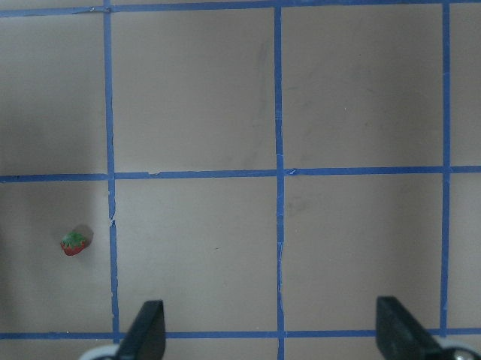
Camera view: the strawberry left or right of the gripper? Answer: Left
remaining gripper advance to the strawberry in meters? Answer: 0.316 m
